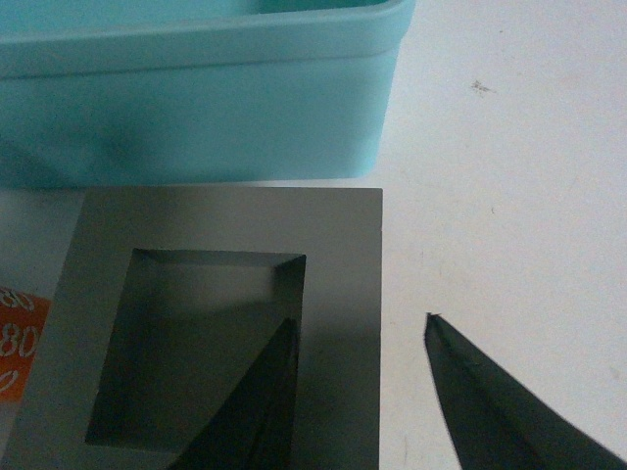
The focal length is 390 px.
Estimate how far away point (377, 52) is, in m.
0.115
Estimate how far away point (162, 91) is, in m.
0.131
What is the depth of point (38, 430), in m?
0.091
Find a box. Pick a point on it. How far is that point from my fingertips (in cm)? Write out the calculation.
Where the fingertips would meet: pixel (344, 327), depth ≈ 10.0 cm
Box: pixel (181, 278), depth ≈ 11.7 cm
Forward = object depth - fingertip depth = 11.7 - 10.0 = 1.7 cm
Right of the fingertips ≈ -4.7 cm
Down from the fingertips ≈ -1.1 cm
Total distance = sqrt(forward^2 + right^2 + down^2) = sqrt(1.7^2 + (-4.7)^2 + (-1.1)^2) = 5.1 cm
